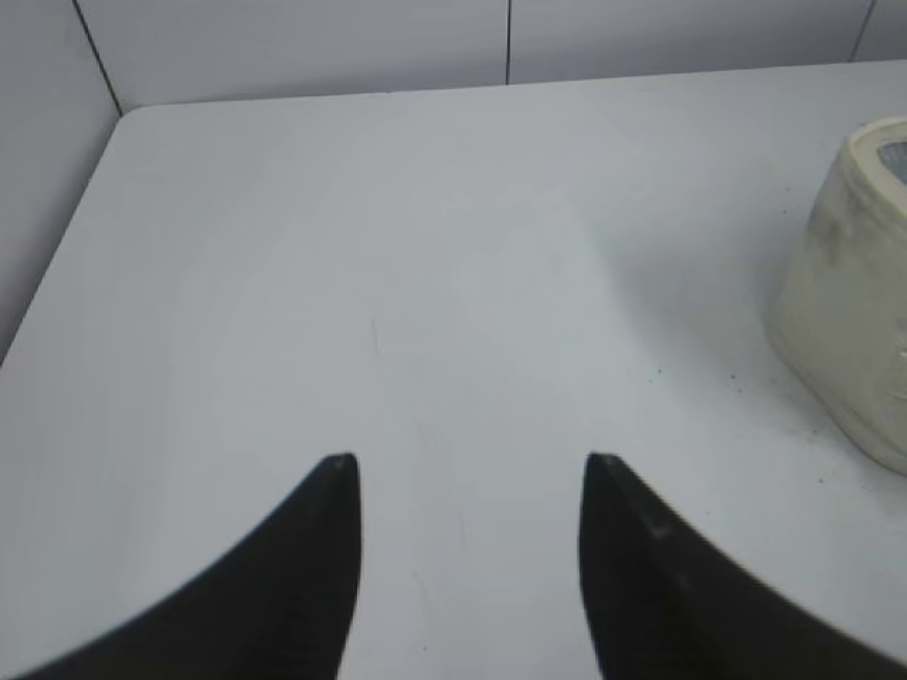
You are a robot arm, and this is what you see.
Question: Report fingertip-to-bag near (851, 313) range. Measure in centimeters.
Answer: Distance is 34 cm.

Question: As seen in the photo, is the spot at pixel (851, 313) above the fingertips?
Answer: Yes.

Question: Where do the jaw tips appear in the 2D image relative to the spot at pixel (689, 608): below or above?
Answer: The jaw tips appear above the spot at pixel (689, 608) in the 2D image.

